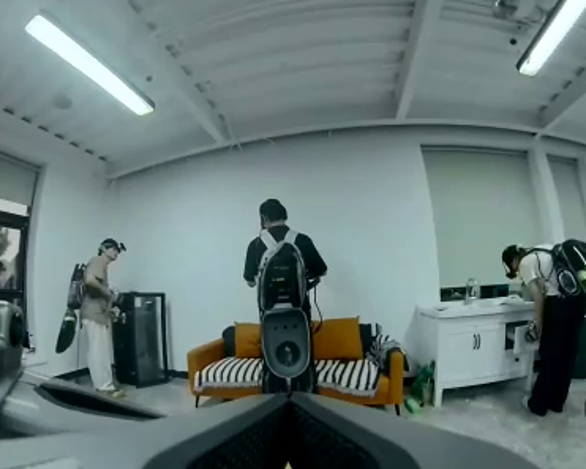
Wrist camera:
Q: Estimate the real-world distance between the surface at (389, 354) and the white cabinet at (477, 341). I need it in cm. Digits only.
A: 75
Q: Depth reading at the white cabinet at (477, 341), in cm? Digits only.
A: 140
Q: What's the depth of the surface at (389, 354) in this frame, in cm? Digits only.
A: 139
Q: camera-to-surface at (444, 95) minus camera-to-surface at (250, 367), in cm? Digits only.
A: 32
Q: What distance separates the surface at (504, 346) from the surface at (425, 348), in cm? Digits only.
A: 64
